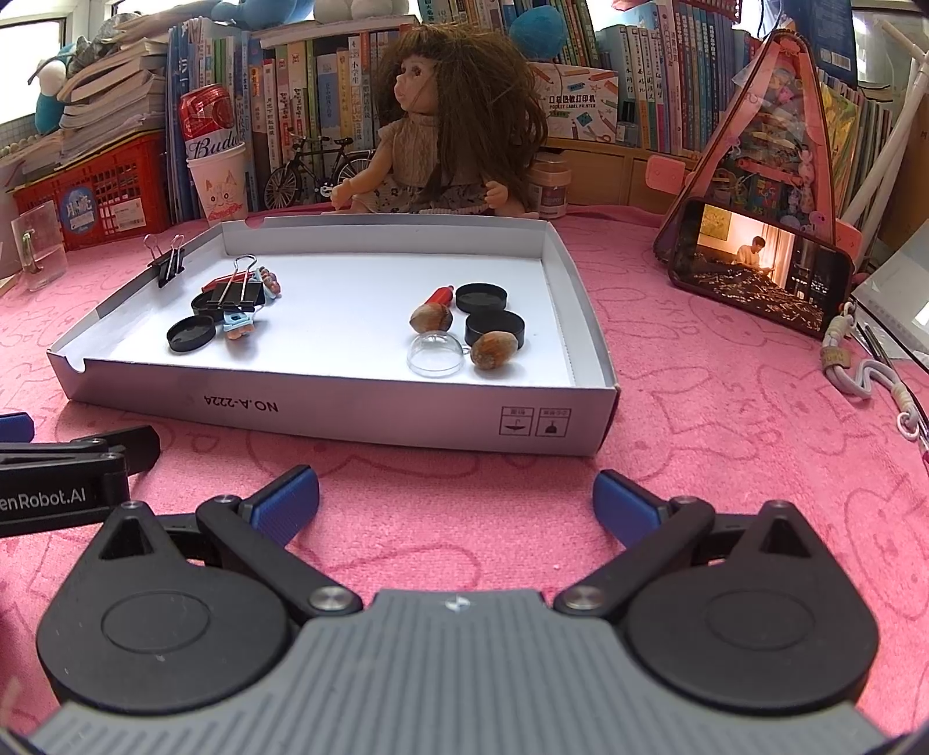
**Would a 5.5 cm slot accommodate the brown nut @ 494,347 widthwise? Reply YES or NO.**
YES

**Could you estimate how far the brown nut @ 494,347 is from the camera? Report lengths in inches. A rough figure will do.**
8 in

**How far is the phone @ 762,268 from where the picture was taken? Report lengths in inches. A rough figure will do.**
11 in

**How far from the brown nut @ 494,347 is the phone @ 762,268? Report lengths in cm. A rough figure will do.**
25 cm

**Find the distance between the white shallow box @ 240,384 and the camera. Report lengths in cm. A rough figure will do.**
16 cm

